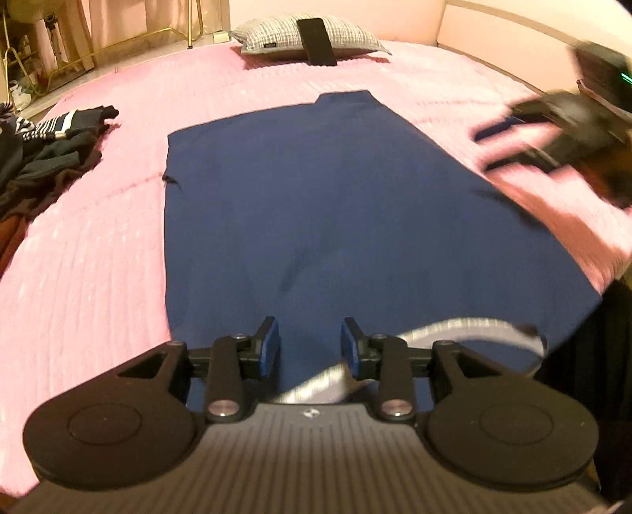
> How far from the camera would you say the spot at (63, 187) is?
314 millimeters
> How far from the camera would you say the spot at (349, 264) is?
218 millimeters
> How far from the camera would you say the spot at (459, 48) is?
1214 millimeters
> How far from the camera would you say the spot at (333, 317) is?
191 millimeters
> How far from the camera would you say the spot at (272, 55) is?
677 millimeters
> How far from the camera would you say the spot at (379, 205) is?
259 millimeters
